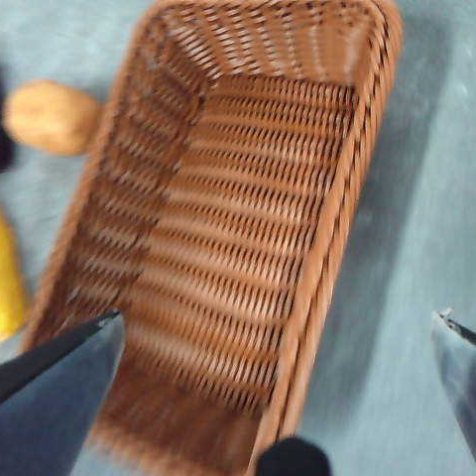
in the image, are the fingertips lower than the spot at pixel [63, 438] No.
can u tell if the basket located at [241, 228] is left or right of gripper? Left.
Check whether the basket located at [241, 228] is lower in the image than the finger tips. No.
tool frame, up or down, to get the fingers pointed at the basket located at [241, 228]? Down.
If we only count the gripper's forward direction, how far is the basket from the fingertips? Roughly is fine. 19 cm.
